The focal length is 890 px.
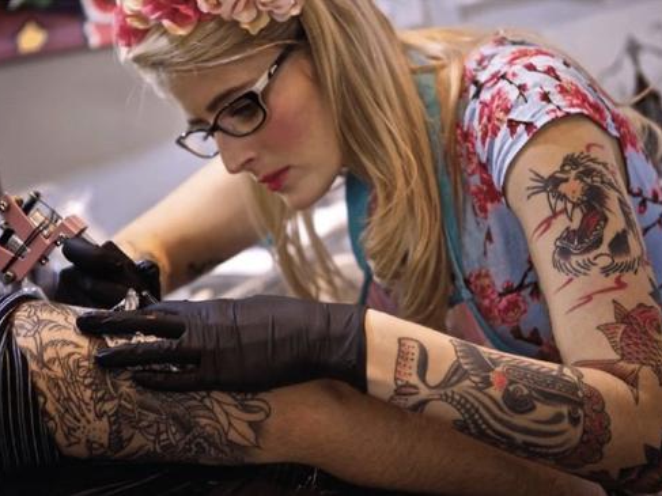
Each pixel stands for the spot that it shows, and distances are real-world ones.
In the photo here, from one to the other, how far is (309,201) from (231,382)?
447 mm

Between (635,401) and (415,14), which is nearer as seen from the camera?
(635,401)

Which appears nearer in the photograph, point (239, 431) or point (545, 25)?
point (239, 431)

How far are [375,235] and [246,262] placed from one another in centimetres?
88

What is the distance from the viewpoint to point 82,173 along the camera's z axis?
2596 mm

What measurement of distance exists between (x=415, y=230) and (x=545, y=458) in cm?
39

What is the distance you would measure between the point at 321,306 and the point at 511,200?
0.90 feet

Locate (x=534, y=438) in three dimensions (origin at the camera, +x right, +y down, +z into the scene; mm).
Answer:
(212, 198, 922)

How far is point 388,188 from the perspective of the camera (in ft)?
4.00

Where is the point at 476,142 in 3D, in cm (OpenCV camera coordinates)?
(19, -14, 113)

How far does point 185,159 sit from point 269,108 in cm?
133

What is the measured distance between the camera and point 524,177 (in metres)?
1.01

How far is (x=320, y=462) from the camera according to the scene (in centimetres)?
97

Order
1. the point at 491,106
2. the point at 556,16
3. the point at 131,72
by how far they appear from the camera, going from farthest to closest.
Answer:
the point at 131,72 > the point at 556,16 > the point at 491,106

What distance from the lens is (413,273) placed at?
1.26m

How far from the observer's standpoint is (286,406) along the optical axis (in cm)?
94

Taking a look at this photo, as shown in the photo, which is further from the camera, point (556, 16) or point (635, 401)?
point (556, 16)

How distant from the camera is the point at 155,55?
3.81 feet

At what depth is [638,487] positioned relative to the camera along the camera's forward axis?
993 millimetres

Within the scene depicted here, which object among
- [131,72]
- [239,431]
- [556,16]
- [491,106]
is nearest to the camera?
[239,431]

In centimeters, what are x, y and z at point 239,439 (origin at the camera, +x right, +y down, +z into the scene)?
(-9, 20, 93)

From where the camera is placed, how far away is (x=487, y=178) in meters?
1.14

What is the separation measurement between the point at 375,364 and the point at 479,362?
0.38 ft
